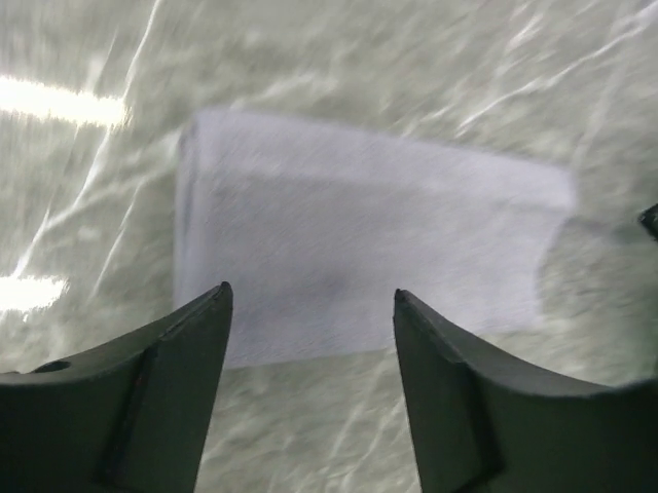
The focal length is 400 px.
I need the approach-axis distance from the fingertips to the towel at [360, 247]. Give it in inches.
2.9

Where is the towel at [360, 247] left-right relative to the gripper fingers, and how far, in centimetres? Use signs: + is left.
-2.5

